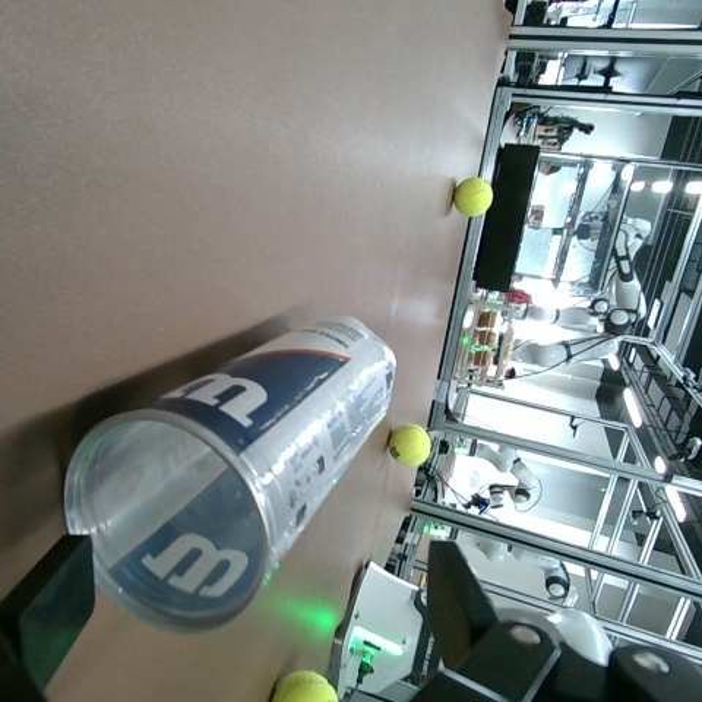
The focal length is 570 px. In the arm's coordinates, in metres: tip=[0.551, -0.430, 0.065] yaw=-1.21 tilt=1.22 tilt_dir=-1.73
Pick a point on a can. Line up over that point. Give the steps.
Can: pixel (240, 468)
Where the gripper would land: (81, 508)
Error right in the picture ≈ 0.017 m
Error up in the picture ≈ 0.022 m
Picture right, in the arm's axes = (cos(yaw), sin(yaw)) = (cos(-1.21), sin(-1.21)) = (0.353, -0.936)
Picture up, in the arm's axes = (-sin(yaw), cos(yaw)) = (0.936, 0.353)
Move = error right × picture right + error up × picture up = 0.017 × (0.353, -0.936) + 0.022 × (0.936, 0.353) = (0.027, -0.008) m
Target = tip + move = (0.551, -0.430) + (0.027, -0.008) = (0.578, -0.438) m
Distance to move = √(0.027² + (-0.008)²) = 0.028 m
Lined up before moving (within 0.02 m)? 0.028 ≥ 0.02, so no
